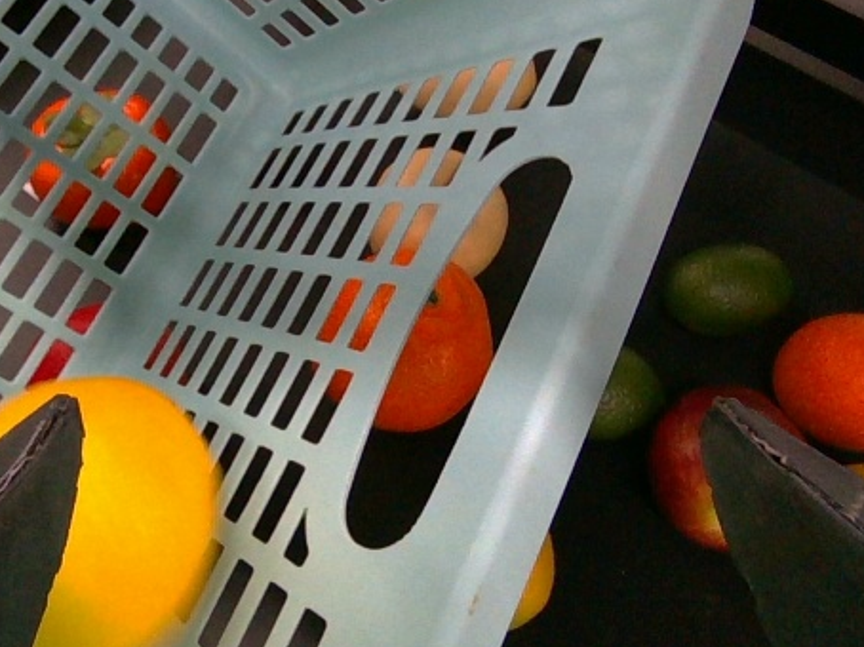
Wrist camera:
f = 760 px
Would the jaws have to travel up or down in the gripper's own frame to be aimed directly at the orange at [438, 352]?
It's down in the gripper's frame.

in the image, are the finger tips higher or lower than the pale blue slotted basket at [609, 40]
In the image, the finger tips appear lower than the pale blue slotted basket at [609, 40].

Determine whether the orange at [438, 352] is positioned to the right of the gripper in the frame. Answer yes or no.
Yes

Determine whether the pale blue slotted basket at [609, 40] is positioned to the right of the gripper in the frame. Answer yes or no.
Yes

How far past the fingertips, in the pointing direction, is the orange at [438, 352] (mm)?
Around 232 mm to go.

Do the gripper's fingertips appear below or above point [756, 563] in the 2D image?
In the 2D image, the gripper's fingertips are above point [756, 563].

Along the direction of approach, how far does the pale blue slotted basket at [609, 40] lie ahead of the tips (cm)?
Around 14.0 cm forward.

